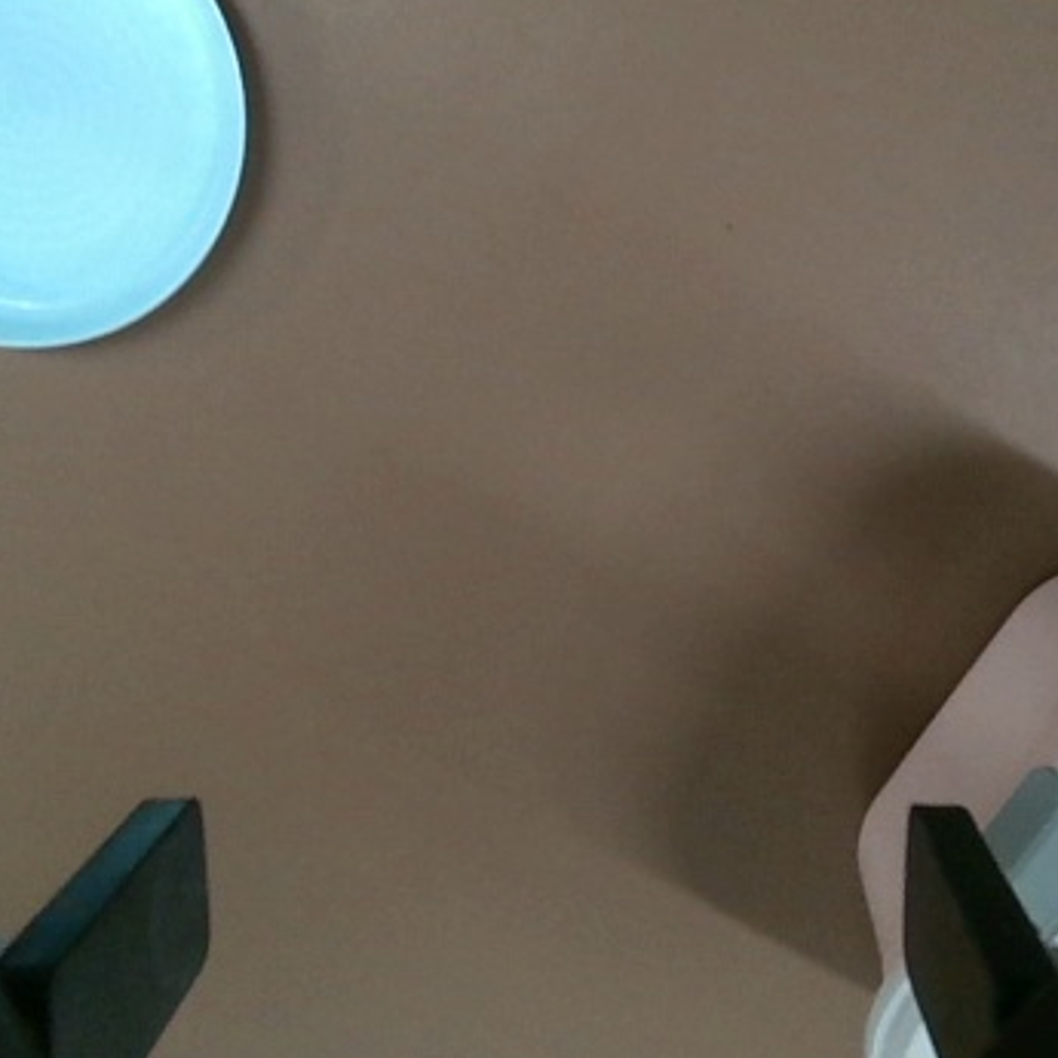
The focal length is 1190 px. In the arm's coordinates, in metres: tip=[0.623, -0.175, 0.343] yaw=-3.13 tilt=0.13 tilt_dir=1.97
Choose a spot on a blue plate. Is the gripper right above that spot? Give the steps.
Blue plate: at (1, 90)
Where the gripper would land: (565, 402)
Error right in the image ≈ -0.216 m
Error up in the image ≈ 0.133 m
Image right, in the arm's axes = (cos(yaw), sin(yaw)) = (cos(-3.13), sin(-3.13)) = (-1.000, -0.012)
Image up, in the arm's axes = (-sin(yaw), cos(yaw)) = (0.012, -1.000)
Move = error right × image right + error up × image up = -0.216 × (-1.000, -0.012) + 0.133 × (0.012, -1.000) = (0.218, -0.130) m
New position = tip + move = (0.623, -0.175) + (0.218, -0.130) = (0.841, -0.305) m
Distance to move = √(0.218² + (-0.130)²) = 0.254 m
Lined up (within 0.02 m)? 0.254 ≥ 0.02, so no
